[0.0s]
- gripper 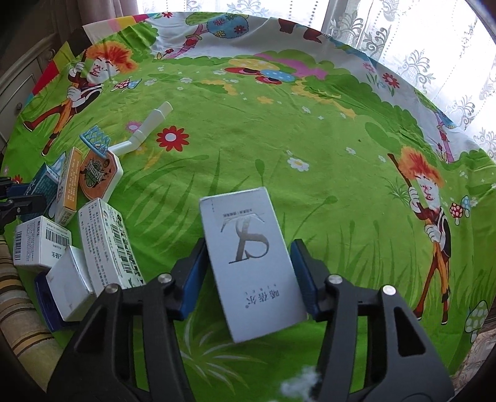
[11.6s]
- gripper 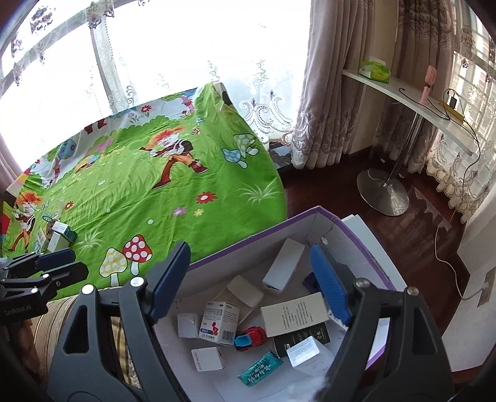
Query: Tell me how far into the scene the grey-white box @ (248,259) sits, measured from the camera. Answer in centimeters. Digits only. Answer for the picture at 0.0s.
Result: 9.1
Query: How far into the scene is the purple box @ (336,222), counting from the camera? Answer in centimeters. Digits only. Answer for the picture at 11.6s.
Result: 27.3
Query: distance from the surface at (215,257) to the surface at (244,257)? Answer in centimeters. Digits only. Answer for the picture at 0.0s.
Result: 1.5
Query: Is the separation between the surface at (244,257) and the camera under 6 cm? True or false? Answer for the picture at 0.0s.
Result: False
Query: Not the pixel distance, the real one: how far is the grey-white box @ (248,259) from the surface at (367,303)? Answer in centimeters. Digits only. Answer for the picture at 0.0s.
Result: 6.2
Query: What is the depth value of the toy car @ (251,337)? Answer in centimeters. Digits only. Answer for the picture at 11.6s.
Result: 22.4
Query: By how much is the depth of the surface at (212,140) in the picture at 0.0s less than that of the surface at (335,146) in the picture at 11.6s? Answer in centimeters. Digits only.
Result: 85.0
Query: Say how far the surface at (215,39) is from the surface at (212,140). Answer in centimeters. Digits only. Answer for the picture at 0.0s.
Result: 32.4
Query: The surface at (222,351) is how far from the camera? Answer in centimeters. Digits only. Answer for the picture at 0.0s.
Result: 9.4
